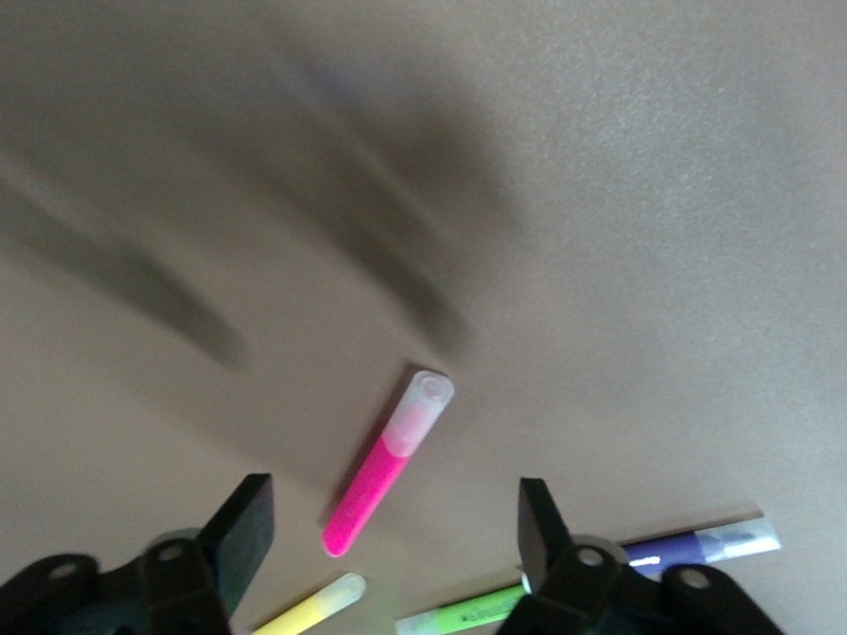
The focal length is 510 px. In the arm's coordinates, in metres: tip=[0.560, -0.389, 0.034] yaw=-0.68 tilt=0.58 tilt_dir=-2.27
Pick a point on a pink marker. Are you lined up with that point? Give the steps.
Pink marker: at (430, 390)
Going straight down, the gripper lands at: (399, 433)
Offset right in the image ≈ 0.011 m
Offset up in the image ≈ 0.019 m
Image right, in the arm's axes = (cos(yaw), sin(yaw)) = (cos(-0.68), sin(-0.68)) = (0.778, -0.629)
Image up, in the arm's axes = (-sin(yaw), cos(yaw)) = (0.629, 0.778)
Move = offset right · image right + offset up · image up = 0.011 · (0.778, -0.629) + 0.019 · (0.629, 0.778) = (0.021, 0.008) m
New position = tip + move = (0.560, -0.389) + (0.021, 0.008) = (0.581, -0.381) m
Length of the move = √(0.021² + 0.008²) = 0.022 m
Lined up (within 0.02 m)? 0.022 ≥ 0.02, so no
